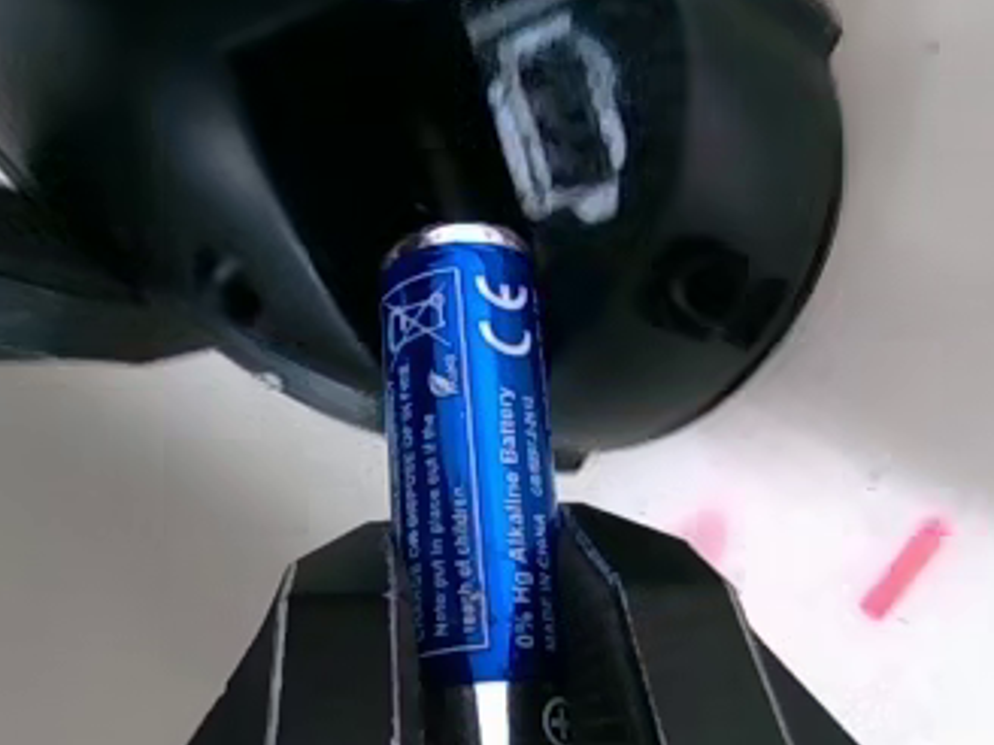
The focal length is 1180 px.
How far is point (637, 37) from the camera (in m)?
0.098
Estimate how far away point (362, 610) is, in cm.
8.2
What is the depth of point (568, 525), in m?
0.095
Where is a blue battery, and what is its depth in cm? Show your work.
Pixel: (468, 470)
Endpoints: (392, 522), (555, 510)
Size in the image = sqrt((555 - 392)^2 + (522 - 510)^2) = 163 px
Physical size: about 1.3 cm
Distance from the camera = focal length * physical size / size in the image = 1180 * 1.3 / 163 = 9.4 cm
